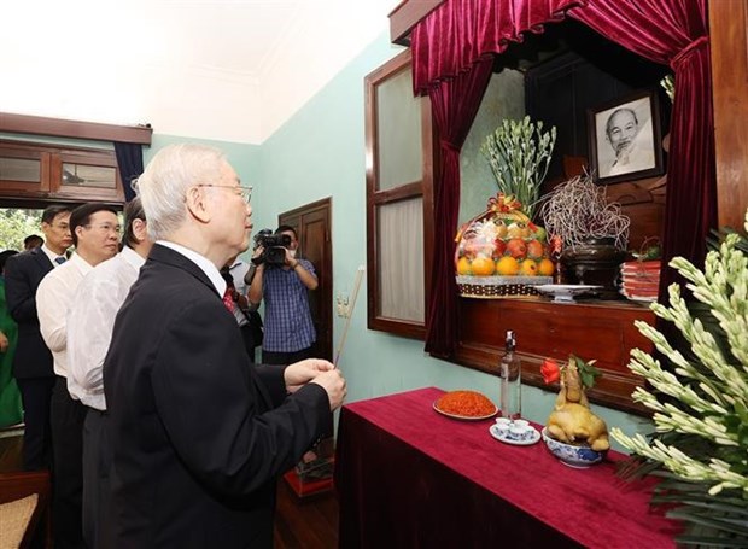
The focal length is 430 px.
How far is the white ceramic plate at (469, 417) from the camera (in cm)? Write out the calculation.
Edge pixels: (432, 408), (498, 412)
Physical size: about 22.8 cm
Apparent size = sqrt((498 - 432)^2 + (412 - 408)^2) = 66 px
Distance = focal length * physical size / apparent size = 430 * 22.8 / 66 = 148.5 cm
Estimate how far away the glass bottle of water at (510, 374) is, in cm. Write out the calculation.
Edge pixels: (510, 330), (510, 418)
Physical size: about 30.9 cm
Apparent size = 418 - 330 = 88 px
Distance = focal length * physical size / apparent size = 430 * 30.9 / 88 = 151.0 cm
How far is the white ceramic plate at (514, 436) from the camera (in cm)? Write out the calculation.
Edge pixels: (489, 433), (540, 436)
Physical size: about 15.7 cm
Apparent size = sqrt((540 - 489)^2 + (436 - 433)^2) = 51 px
Distance = focal length * physical size / apparent size = 430 * 15.7 / 51 = 132.4 cm
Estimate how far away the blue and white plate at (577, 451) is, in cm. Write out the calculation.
Edge pixels: (541, 433), (603, 459)
Physical size: about 17.7 cm
Apparent size = sqrt((603 - 541)^2 + (459 - 433)^2) = 67 px
Distance = focal length * physical size / apparent size = 430 * 17.7 / 67 = 113.6 cm
